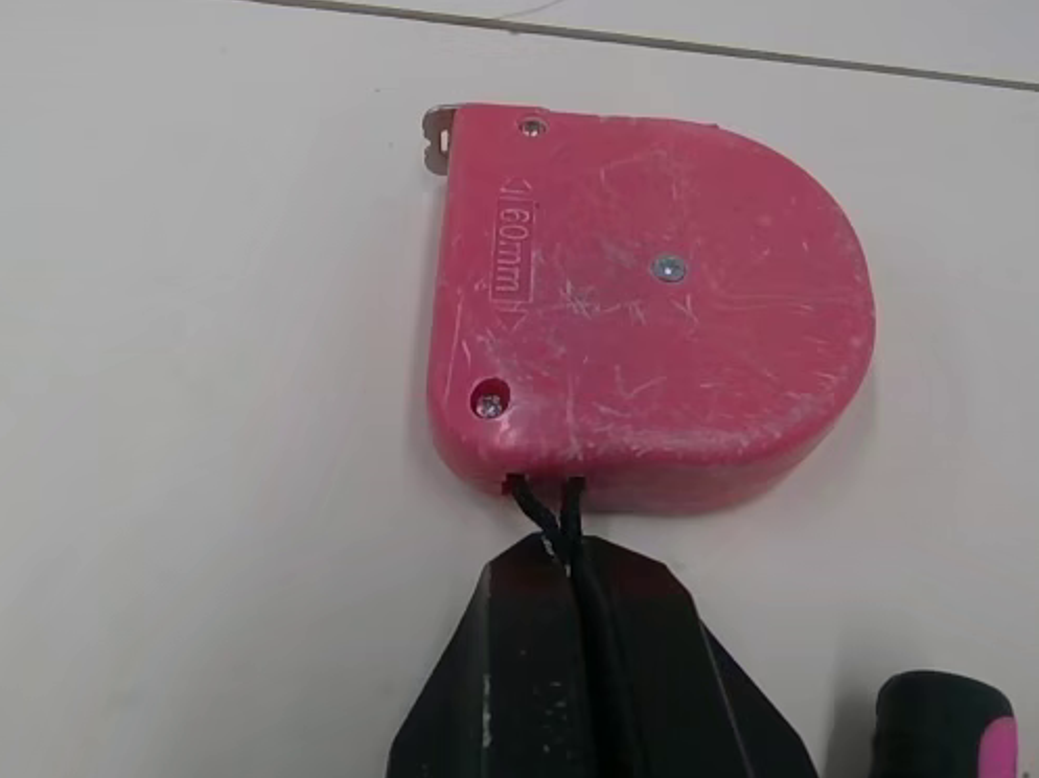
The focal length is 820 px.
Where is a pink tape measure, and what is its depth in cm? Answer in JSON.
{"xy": [657, 304], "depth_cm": 10.2}
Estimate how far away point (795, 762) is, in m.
0.063
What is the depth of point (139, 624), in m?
0.100
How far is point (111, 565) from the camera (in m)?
0.103
